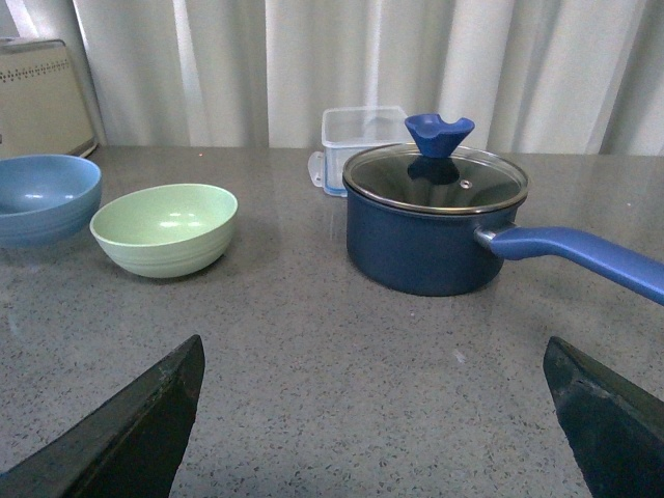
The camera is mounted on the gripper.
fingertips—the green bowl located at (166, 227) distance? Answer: 0.402 m
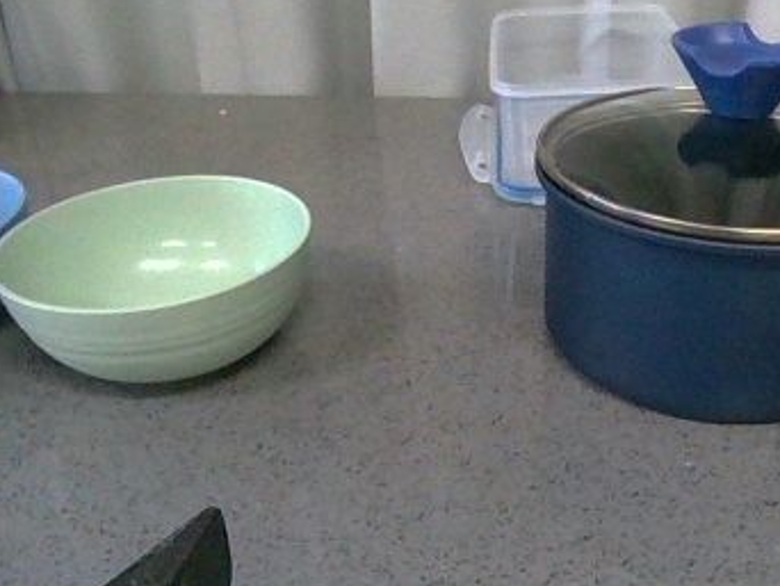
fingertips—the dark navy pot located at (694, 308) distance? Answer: 0.253 m
